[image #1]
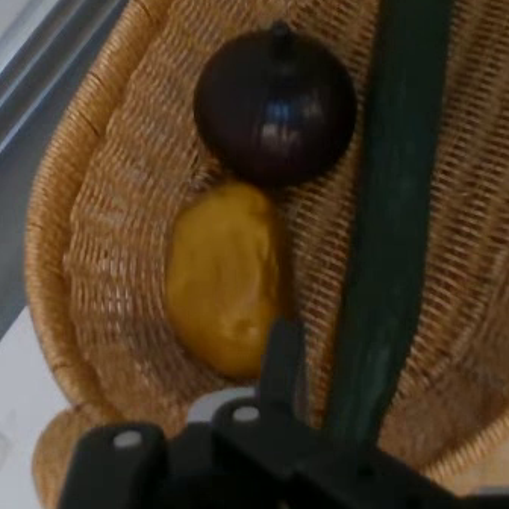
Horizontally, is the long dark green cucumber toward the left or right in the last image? right
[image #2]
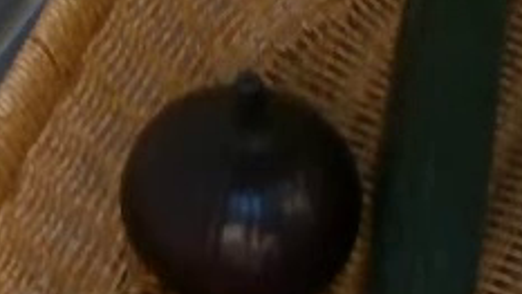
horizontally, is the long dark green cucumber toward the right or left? right
